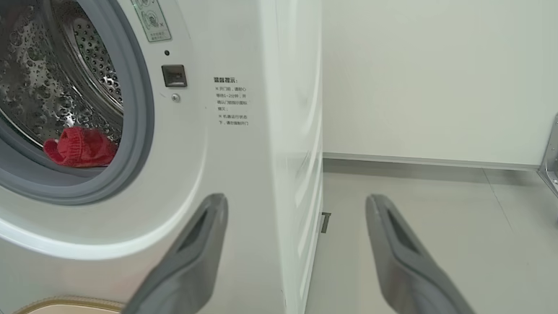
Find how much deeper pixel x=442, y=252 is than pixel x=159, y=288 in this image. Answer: 27.9 inches.
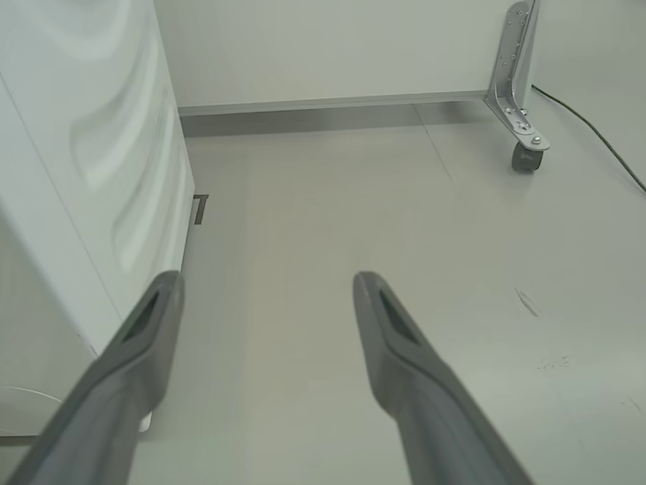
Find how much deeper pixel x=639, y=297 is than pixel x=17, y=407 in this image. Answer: 10.6 inches.
